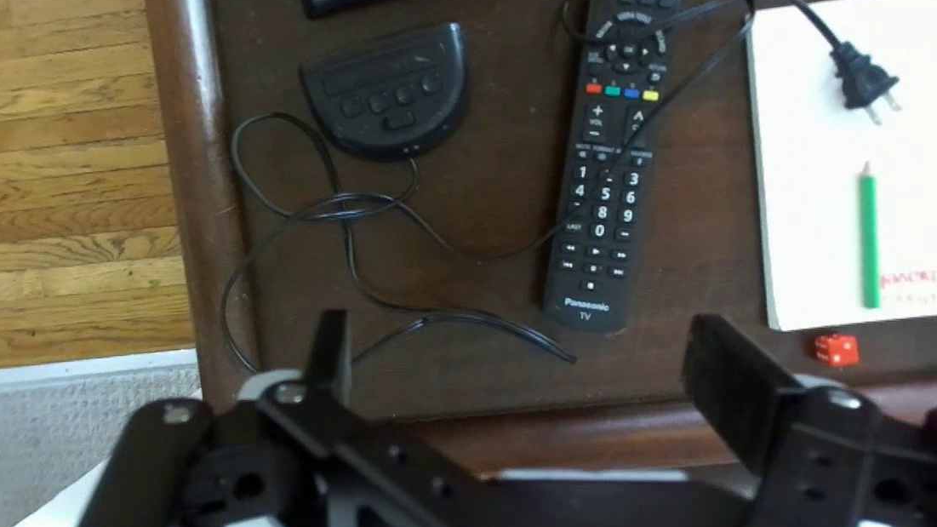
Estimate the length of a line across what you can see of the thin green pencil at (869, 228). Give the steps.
Actual size ≈ 8.7 cm
Edge pixels: (867, 163), (872, 308)
Apparent size = √((872 − 867)² + (308 − 163)²) = 145 px
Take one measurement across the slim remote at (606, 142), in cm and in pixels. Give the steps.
Actual size ≈ 4.7 cm
Edge pixels: (570, 137), (652, 150)
Apparent size = √((652 − 570)² + (150 − 137)²) = 83 px
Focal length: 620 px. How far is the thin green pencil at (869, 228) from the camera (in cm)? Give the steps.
Distance = focal length × actual size / apparent size = 620 × 8.7 / 145 = 37.2 cm
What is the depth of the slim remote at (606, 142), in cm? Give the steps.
Distance = focal length × actual size / apparent size = 620 × 4.7 / 83 = 35.1 cm
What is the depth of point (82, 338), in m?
1.10
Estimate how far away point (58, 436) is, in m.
1.10
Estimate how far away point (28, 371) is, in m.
1.10
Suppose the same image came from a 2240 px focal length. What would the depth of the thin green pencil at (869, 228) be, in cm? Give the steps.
Distance = focal length × actual size / apparent size = 2240 × 8.7 / 145 = 134.4 cm
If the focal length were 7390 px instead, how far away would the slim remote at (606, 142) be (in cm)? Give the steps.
Distance = focal length × actual size / apparent size = 7390 × 4.7 / 83 = 418.5 cm
